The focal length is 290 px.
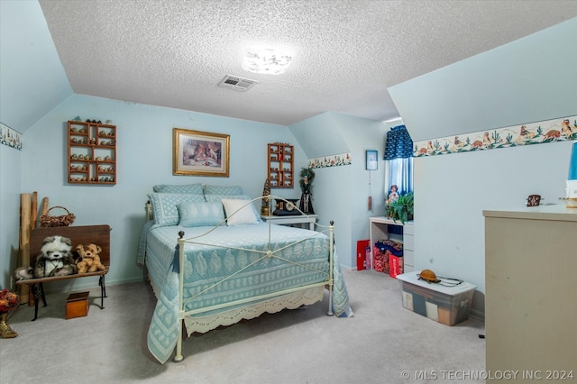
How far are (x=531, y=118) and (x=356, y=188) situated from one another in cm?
220

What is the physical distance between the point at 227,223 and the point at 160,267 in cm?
102

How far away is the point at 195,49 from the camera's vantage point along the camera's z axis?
88.2 inches

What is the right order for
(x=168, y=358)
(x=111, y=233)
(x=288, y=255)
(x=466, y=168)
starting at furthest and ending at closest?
(x=111, y=233), (x=466, y=168), (x=288, y=255), (x=168, y=358)

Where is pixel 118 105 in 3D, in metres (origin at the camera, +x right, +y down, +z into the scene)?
(-2.08, -1.06, 3.54)

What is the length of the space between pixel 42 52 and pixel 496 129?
3778mm

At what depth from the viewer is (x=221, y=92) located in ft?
10.5

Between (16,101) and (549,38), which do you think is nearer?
(549,38)

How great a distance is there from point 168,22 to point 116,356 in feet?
7.39

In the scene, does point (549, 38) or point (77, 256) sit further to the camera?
point (77, 256)

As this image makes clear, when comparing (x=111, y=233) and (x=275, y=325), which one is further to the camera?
(x=111, y=233)

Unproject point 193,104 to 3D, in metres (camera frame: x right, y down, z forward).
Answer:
(-1.20, -1.11, 3.65)

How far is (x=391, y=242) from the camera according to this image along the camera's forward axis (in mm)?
4230

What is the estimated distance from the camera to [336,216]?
4473mm

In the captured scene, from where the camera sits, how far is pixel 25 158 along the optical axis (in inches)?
121

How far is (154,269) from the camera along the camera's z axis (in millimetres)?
2615

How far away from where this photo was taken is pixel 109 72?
2686 mm

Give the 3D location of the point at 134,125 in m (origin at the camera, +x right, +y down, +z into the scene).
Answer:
(-1.93, -0.83, 3.62)

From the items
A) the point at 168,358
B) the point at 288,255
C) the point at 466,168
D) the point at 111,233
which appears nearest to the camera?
the point at 168,358

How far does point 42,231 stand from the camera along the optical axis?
2.79 metres

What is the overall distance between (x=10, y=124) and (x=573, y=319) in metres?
3.89

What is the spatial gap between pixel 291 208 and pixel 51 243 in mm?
2793

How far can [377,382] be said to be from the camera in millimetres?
1704
